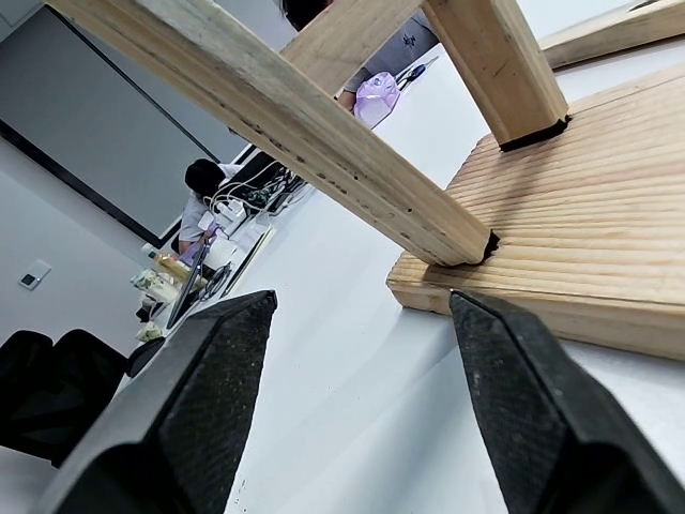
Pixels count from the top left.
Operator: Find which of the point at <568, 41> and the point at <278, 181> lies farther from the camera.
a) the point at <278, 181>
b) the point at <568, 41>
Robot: a)
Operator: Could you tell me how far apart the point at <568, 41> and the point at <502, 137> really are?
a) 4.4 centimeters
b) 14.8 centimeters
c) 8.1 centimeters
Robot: b)
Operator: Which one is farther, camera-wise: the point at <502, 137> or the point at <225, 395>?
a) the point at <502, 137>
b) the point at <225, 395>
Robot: a)
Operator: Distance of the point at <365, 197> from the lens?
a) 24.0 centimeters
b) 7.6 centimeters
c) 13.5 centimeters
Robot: c)
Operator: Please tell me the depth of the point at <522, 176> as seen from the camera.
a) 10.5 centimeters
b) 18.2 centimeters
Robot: b)
